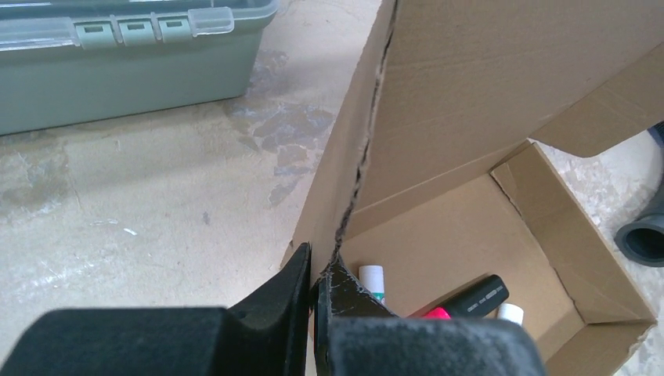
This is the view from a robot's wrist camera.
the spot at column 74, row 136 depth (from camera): 26.1 centimetres.
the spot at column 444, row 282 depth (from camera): 30.5 centimetres.
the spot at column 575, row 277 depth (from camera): 32.9 centimetres.
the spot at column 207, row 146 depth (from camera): 29.0 centimetres.
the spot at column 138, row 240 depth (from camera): 24.6 centimetres.
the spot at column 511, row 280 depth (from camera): 32.7 centimetres.
